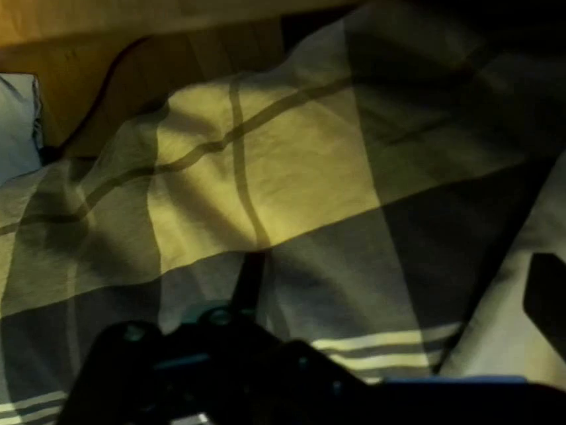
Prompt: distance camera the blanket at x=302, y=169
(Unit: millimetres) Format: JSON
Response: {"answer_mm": 249}

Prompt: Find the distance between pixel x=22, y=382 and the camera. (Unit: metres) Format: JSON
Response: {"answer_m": 0.343}

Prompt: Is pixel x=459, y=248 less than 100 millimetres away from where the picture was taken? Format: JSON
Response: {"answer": false}

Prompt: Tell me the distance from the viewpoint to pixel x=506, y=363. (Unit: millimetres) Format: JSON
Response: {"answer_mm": 211}

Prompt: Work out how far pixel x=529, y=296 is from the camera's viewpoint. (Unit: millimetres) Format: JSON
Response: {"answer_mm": 157}

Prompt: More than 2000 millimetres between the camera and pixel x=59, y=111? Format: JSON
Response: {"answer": false}

